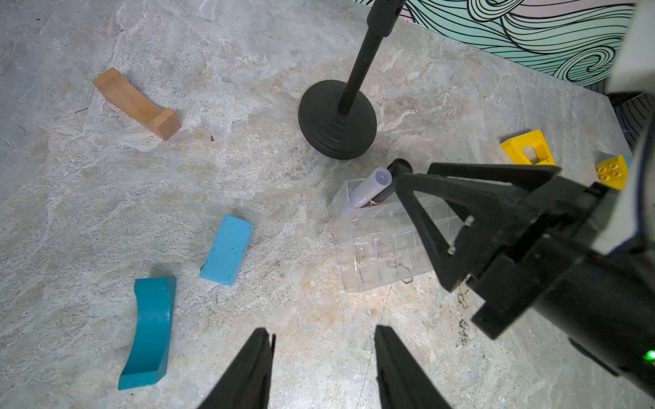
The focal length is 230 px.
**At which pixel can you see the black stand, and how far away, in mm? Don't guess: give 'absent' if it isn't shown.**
x=336, y=120, 300 mm

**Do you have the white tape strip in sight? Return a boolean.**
False

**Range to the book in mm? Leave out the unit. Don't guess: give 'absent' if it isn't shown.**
absent

